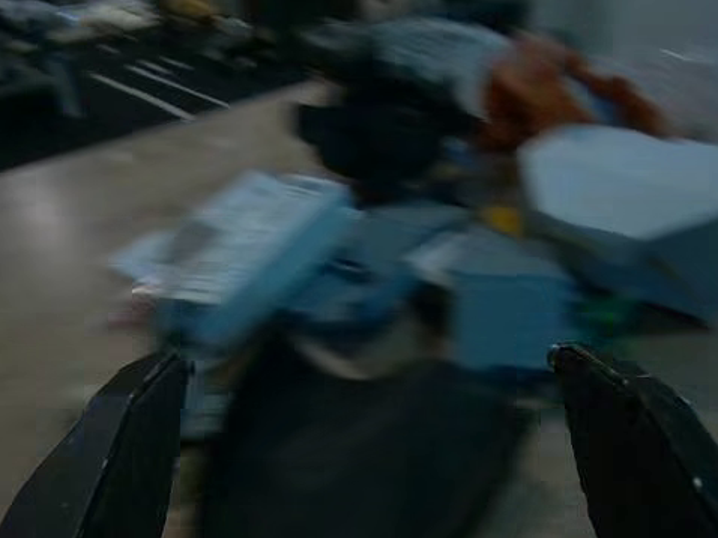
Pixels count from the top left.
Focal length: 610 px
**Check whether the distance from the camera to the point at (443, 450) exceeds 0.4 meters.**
no

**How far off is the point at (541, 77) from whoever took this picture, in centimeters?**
34.6 centimeters

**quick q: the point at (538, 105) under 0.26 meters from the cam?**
no

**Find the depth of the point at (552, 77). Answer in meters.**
0.343 meters

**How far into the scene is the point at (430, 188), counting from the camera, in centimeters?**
39.4 centimeters

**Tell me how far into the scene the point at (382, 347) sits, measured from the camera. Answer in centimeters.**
28.4 centimeters

